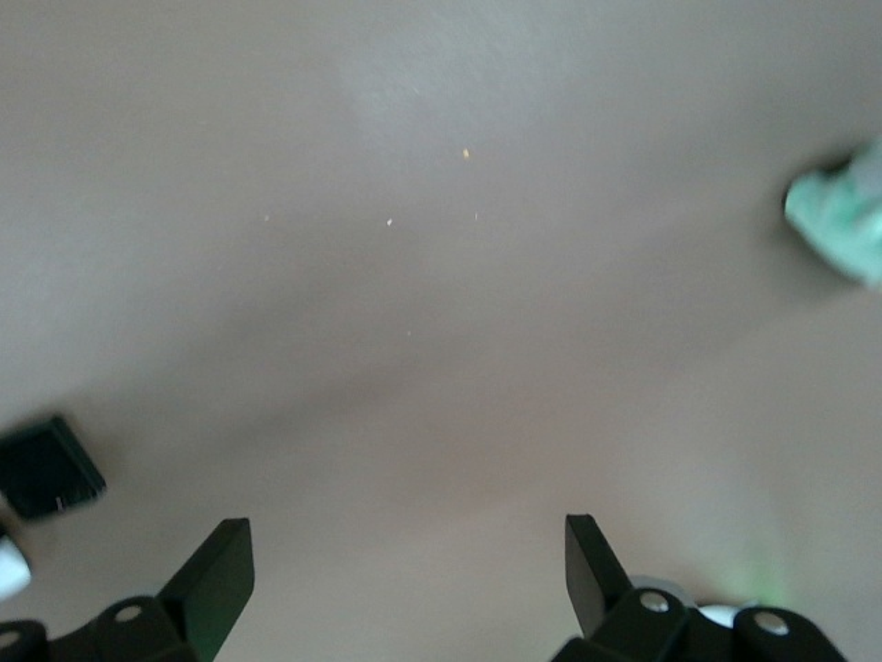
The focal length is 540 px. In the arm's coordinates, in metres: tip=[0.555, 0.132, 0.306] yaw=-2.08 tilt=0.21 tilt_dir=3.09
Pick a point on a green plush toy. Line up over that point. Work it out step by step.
Green plush toy: at (834, 207)
Spot straight below the gripper: (393, 296)
Gap right in the picture ~ 0.358 m
Gap up in the picture ~ 0.069 m
Picture right, in the arm's axes = (cos(yaw), sin(yaw)) = (cos(-2.08), sin(-2.08)) = (-0.487, -0.873)
Picture up, in the arm's axes = (-sin(yaw), cos(yaw)) = (0.873, -0.487)
Move = gap right * picture right + gap up * picture up = 0.358 * (-0.487, -0.873) + 0.069 * (0.873, -0.487) = (-0.114, -0.346) m
New position = tip + move = (0.555, 0.132) + (-0.114, -0.346) = (0.441, -0.214) m
Length of the move = sqrt((-0.114)**2 + (-0.346)**2) = 0.364 m
Lined up already (within 0.02 m)? 0.364 >= 0.02, so no
